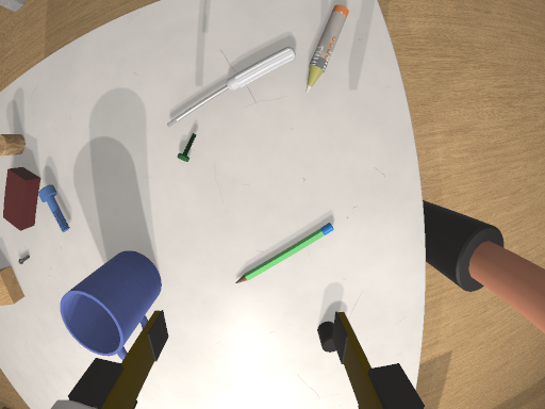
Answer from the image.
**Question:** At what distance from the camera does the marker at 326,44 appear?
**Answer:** The depth is 22cm.

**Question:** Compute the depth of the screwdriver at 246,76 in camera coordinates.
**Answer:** Somewhere near 23cm.

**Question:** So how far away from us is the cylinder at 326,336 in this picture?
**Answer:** Maybe 27cm.

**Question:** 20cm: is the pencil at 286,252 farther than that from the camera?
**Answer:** yes

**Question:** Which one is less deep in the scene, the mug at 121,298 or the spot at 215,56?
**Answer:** It's the mug at 121,298.

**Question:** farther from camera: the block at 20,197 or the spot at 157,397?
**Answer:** It's the spot at 157,397.

